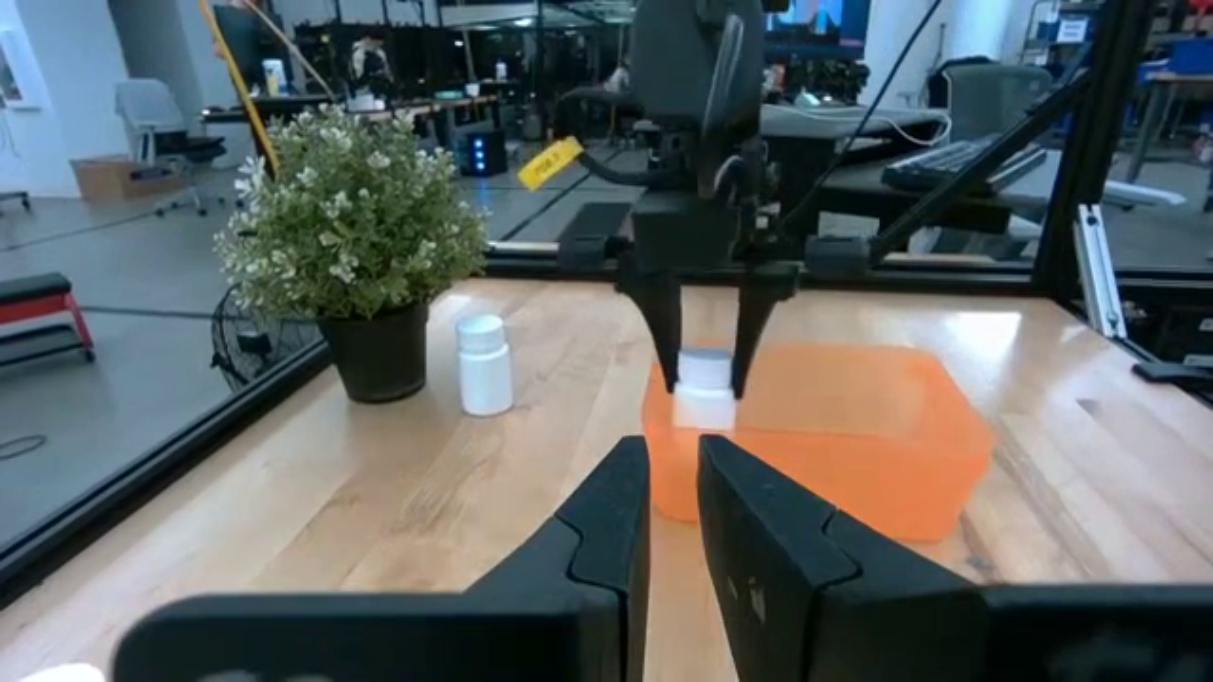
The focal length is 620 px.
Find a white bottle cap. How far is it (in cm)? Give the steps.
Pixel: (482, 328)
Edges: (457, 334), (505, 334)
Size in the image = 505 − 457 = 48 px
Real size ≈ 3.4 cm
Depth = focal length × real size ÷ size in the image = 620 × 3.4 ÷ 48 = 43.9 cm
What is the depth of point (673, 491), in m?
0.35
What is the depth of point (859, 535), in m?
0.07
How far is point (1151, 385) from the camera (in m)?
0.49
